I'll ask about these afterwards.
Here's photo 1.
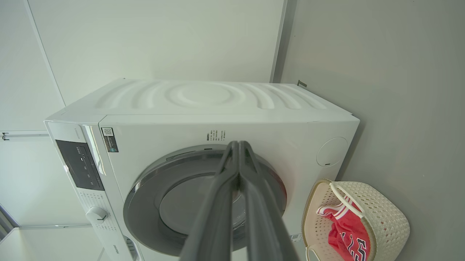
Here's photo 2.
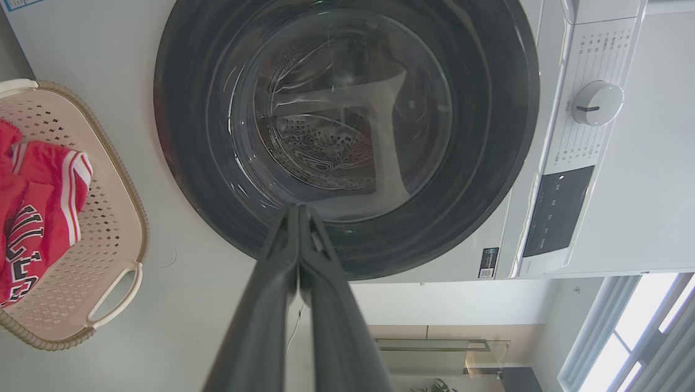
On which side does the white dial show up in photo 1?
Left.

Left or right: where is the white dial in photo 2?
Right.

